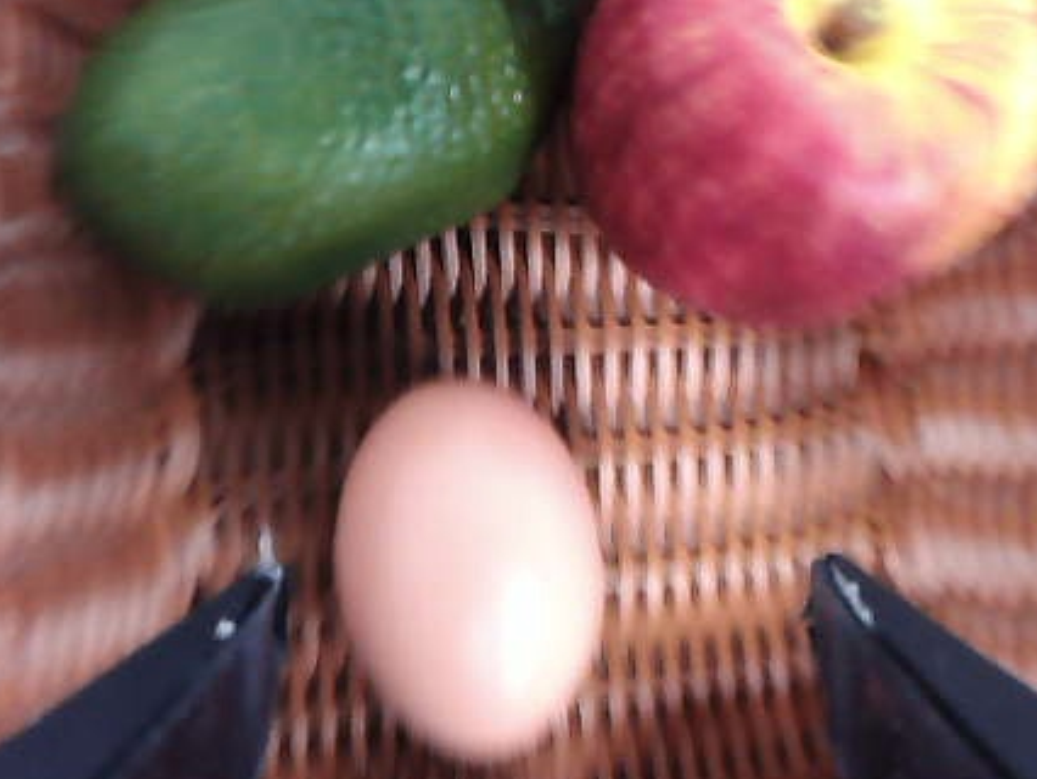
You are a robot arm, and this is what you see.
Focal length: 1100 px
Of right or left, which half of the picture lacks the red apple?
1: left 2: right
=> 1
If I flick the green avocado sideways toward whichever left-or-right border of the image is farthest, does it go right or left?
1: right 2: left
=> 1
If you cut the photo vertically between the egg at column 468, row 546 and the red apple, would the red apple be on the right-hand piece?
1: yes 2: no
=> 1
